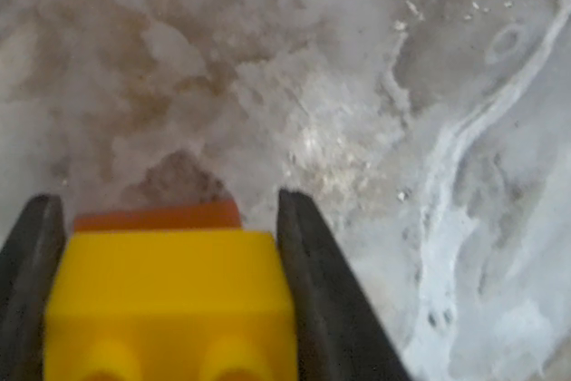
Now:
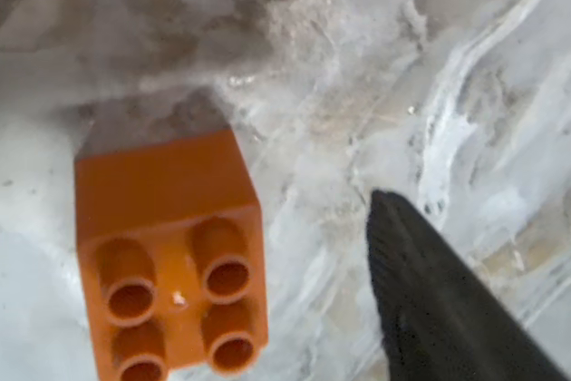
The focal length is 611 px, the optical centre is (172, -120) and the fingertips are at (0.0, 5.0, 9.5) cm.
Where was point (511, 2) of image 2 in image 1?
[501, 79]
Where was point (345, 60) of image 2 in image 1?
[324, 132]
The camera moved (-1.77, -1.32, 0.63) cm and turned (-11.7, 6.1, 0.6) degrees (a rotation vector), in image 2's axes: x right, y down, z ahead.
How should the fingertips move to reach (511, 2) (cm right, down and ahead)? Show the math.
Same point in image 1: (501, 79)
Lens distortion: small
With the camera's turn undone = (501, 79) rotated by (11.7, -6.1, -0.6) degrees = (411, -61)
Shift in x = 411 - 511 = -100 px
Pixels from centre = 411 - 172 = 239 px
Depth = (focal length * move right - pixels from centre * move ahead) / shift = (611 * (-1.77) - 239 * 0.63) / (-100) = (-1081.47 - 150.57) / (-100) = -1232.04 / (-100) = 12.3 cm
Right of the camera ~ 6.8 cm
Down from the camera ~ 2.3 cm
From the fingertips = (right, down, depth) - fingertips = (6.8, 2.3, 12.3) - (0.0, 5.0, 9.5) = (6.8, -2.7, 2.8) cm
Is that point where the fingertips would close? no
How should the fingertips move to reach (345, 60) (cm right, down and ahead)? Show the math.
Same point in image 1: (324, 132)
Lens distortion: small
With the camera's turn undone = (324, 132) rotated by (11.7, -6.1, -0.6) degrees = (251, -9)
Shift in x = 251 - 345 = -94 px
Pixels from centre = 251 - 172 = 79 px
Depth = (focal length * move right - pixels from centre * move ahead) / shift = (611 * (-1.77) - 79 * 0.63) / (-94) = (-1081.47 - 49.77) / (-94) = -1131.24 / (-94) = 12.0 cm
Right of the camera ~ 3.4 cm
Down from the camera ~ 3.3 cm
From the fingertips = (right, down, depth) - fingertips = (3.4, 3.3, 12.0) - (0.0, 5.0, 9.5) = (3.4, -1.7, 2.5) cm
Is that point where the fingertips would close? no
